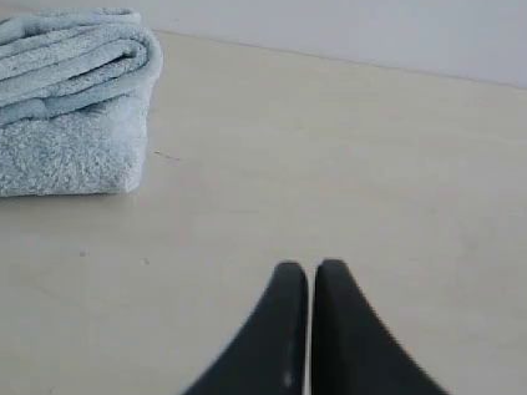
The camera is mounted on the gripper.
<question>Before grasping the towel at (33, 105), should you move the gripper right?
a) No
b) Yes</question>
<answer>a</answer>
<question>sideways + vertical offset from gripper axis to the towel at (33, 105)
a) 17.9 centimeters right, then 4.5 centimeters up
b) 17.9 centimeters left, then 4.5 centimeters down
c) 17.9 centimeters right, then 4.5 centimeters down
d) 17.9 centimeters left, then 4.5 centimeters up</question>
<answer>b</answer>
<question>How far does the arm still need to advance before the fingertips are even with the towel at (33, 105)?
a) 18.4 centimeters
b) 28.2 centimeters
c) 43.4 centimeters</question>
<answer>b</answer>
